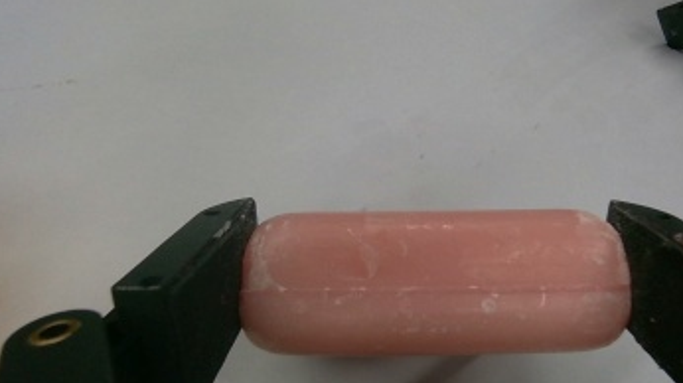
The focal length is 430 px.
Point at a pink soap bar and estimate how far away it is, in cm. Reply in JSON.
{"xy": [370, 283], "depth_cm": 7.9}
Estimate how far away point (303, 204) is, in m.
0.17
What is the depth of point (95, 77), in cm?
19.8
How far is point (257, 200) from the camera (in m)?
0.17
